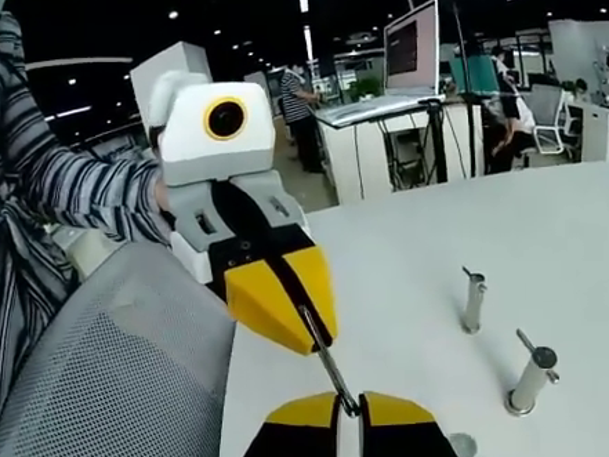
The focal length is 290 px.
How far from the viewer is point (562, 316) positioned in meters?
0.198

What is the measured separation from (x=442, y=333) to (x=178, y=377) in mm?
266

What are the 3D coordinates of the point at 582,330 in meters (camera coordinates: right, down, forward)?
(0.268, 0.090, 0.174)

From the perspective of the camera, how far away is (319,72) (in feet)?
14.487

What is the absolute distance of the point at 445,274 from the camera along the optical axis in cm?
31.5

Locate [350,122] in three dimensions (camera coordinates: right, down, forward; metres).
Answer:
(0.087, -0.216, 0.558)

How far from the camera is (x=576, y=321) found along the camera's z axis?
0.186m

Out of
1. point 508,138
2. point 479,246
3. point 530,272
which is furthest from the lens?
point 508,138

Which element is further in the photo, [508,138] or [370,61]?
[370,61]

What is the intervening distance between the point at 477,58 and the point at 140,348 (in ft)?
6.316

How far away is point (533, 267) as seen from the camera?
27.3cm

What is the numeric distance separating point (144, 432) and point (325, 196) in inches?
105.49

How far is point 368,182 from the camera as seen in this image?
2.100 m

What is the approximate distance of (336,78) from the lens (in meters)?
4.310

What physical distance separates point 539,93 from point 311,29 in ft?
12.418

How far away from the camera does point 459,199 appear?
1.569 feet

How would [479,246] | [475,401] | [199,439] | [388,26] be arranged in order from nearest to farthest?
[475,401] → [199,439] → [479,246] → [388,26]

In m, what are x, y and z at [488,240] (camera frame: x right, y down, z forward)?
(0.252, 0.011, 0.347)

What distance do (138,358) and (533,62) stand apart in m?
5.647

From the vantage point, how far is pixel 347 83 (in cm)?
418.2

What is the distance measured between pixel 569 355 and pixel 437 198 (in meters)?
0.382

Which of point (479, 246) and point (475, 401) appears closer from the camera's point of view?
point (475, 401)

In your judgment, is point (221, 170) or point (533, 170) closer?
point (221, 170)
